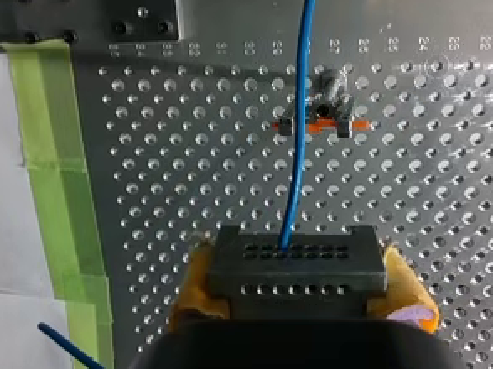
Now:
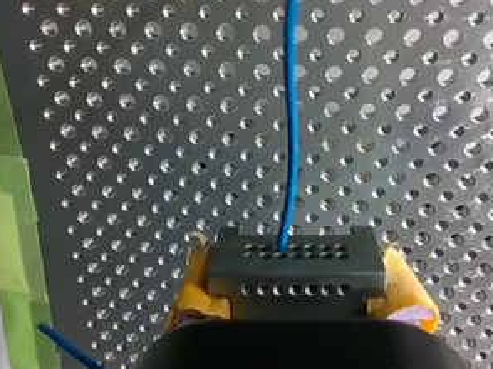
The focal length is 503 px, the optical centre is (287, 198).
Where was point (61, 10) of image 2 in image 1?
[142, 177]
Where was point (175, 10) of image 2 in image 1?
[221, 176]
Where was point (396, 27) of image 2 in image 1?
[375, 185]
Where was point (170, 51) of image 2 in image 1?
[217, 202]
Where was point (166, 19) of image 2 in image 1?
[215, 182]
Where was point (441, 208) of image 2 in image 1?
hidden
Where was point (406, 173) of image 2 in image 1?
hidden
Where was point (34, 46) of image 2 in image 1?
[120, 200]
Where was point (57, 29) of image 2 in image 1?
[138, 189]
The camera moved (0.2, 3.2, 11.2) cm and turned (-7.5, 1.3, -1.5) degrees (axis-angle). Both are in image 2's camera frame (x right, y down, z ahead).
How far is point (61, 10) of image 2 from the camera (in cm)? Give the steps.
Same point in image 1: (142, 177)
Lens distortion: small
Corrected for the turn = (142, 177) rotated by (7.5, -1.3, 1.5) degrees = (129, 106)
Parallax in y = 106 − 10 = 96 px
Pixels from centre = 106 − 198 = -92 px
Depth = (focal length × move down − pixels from centre × move ahead) ÷ parallax = (503 × 3.2 − (-92) × 11.2) ÷ 96 = (1609.6 − (-1030.4)) ÷ 96 = 2640 ÷ 96 = 27.5 cm
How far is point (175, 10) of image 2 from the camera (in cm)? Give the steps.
Same point in image 1: (221, 176)
Lens distortion: small
Corrected for the turn = (221, 176) rotated by (7.5, -1.3, 1.5) degrees = (210, 107)
Parallax in y = 107 − 10 = 97 px
Pixels from centre = 107 − 198 = -91 px
Depth = (focal length × move down − pixels from centre × move ahead) ÷ parallax = (503 × 3.2 − (-91) × 11.2) ÷ 97 = (1609.6 − (-1019.2)) ÷ 97 = 2628.8 ÷ 97 = 27.1 cm
